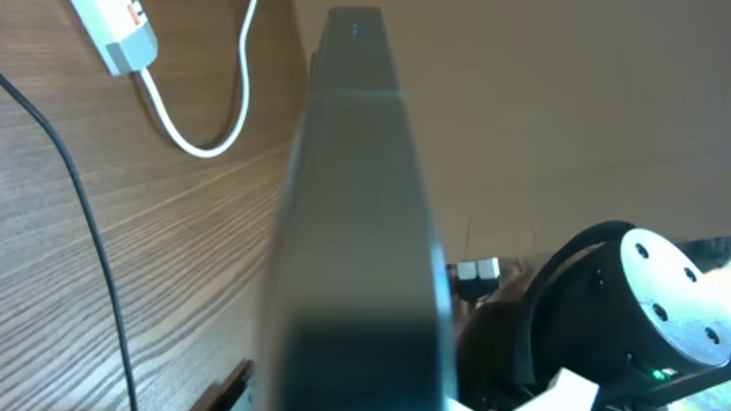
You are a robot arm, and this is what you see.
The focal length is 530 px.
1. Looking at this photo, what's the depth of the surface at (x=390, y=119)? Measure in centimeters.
7.2
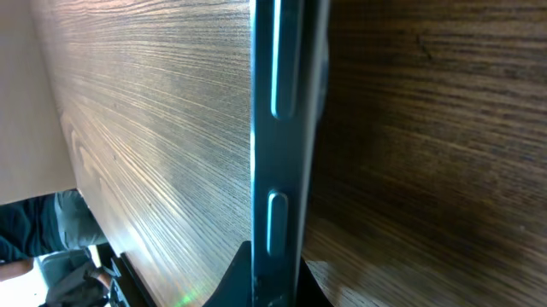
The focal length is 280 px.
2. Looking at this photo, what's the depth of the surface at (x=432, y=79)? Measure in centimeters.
6.8
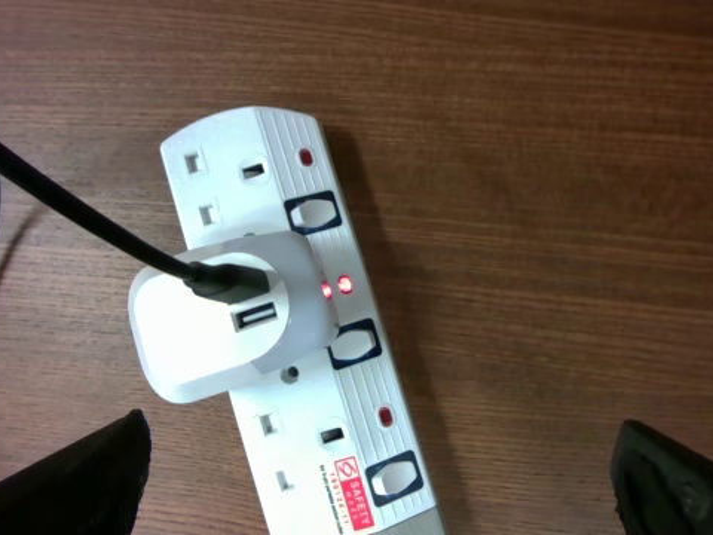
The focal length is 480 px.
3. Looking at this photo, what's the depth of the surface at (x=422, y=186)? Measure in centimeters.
21.3
